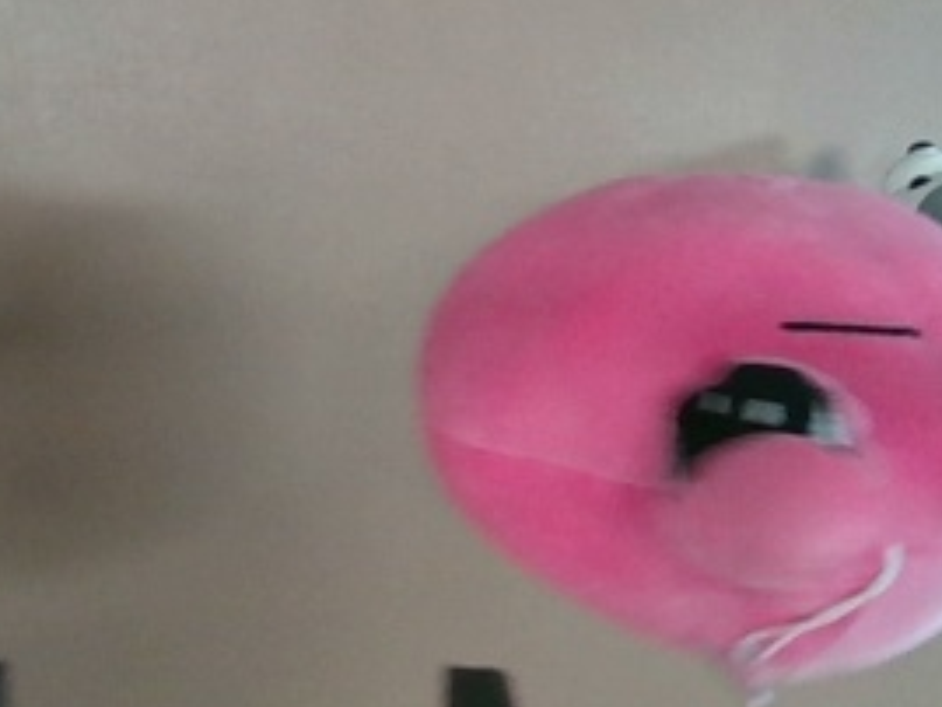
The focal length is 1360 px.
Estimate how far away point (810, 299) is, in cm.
35.4
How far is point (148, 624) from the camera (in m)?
0.63
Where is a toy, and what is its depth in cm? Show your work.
Position in the image: (751, 432)
Opposite edges: (764, 179), (879, 659)
Apparent size = √((879 − 764)² + (659 − 179)²) = 494 px
Actual size ≈ 13.2 cm
Distance from the camera = focal length × actual size / apparent size = 1360 × 13.2 / 494 = 36.3 cm
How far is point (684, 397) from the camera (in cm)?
35.6
